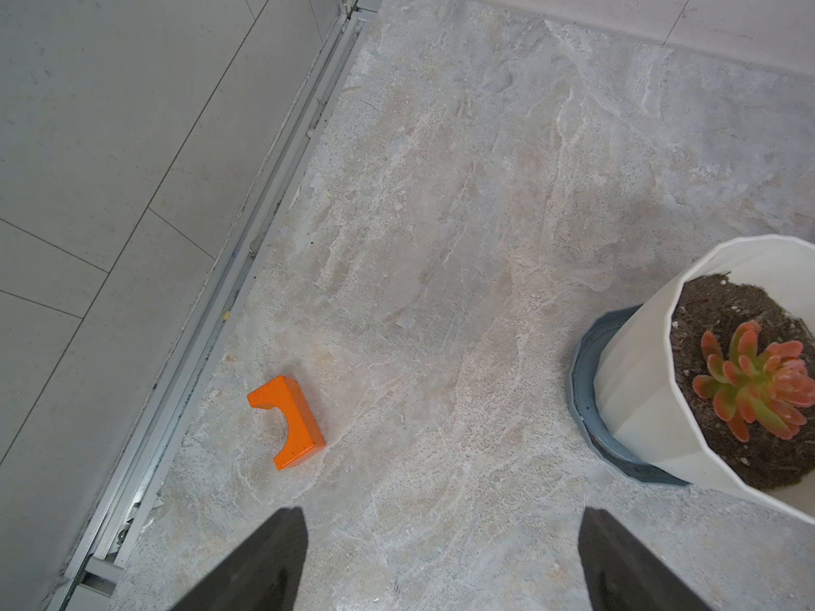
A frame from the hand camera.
Do I correct left or right to get aligned with the orange block @ (301, 420)?
left

How far forward along the gripper's axis does the orange block @ (301, 420) sit relative to the gripper's fingertips? A rough figure will do.
140 mm

Say whether the cream ribbed pot @ (645, 386) is left of the gripper. (yes/no)
no

how far do I still have to push forward to be even with the cream ribbed pot @ (645, 386)
A rough figure will do.
96 mm

